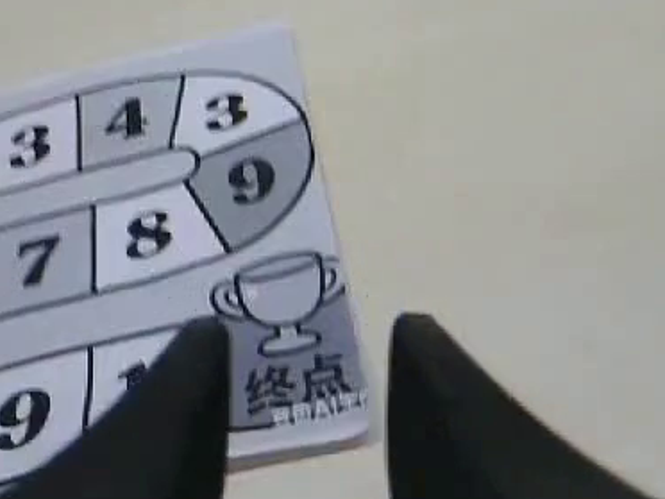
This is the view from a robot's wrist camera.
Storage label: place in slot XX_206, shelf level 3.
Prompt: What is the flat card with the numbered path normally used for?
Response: Playing a board game

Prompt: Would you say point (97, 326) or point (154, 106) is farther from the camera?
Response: point (154, 106)

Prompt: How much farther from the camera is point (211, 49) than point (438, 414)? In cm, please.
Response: 31.5 cm

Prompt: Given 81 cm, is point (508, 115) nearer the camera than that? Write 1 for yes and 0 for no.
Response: 1

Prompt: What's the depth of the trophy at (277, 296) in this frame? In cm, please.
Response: 31.8 cm

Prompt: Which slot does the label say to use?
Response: The label says to use slot XX_206.

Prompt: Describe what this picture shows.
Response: A grey and white game card with a winding path of numbered spaces and a drawing of a trophy cup lies on a pale surface, with two dark gripper fingers in front of it.

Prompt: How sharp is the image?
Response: Fairly soft and slightly blurry

